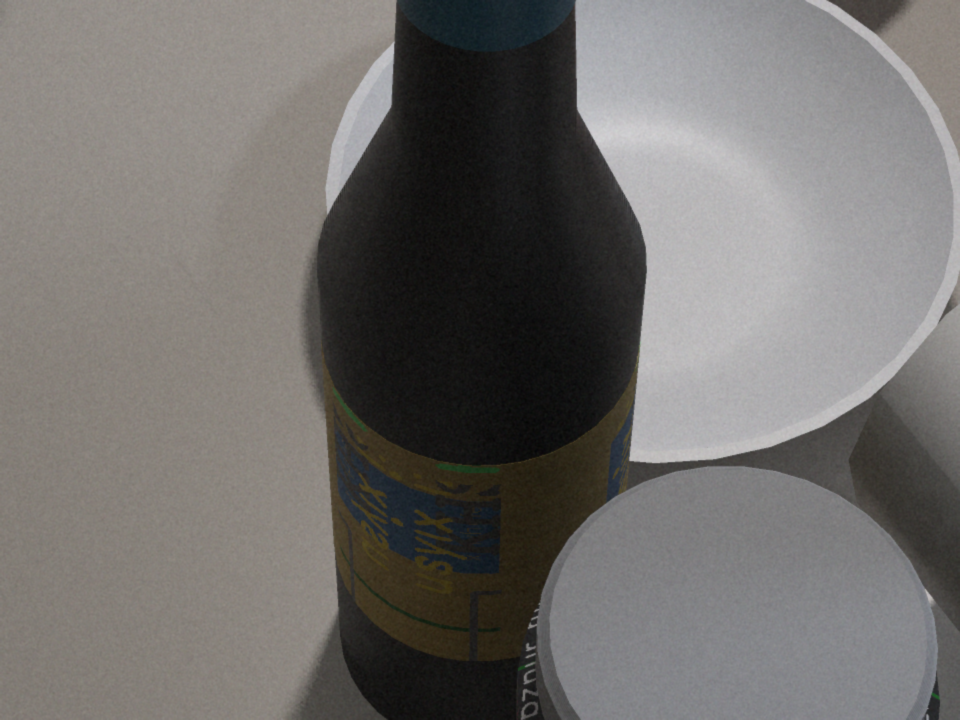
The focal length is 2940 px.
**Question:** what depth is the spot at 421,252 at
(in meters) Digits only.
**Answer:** 0.502

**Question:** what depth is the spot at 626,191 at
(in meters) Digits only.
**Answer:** 0.711

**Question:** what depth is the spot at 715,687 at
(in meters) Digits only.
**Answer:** 0.470

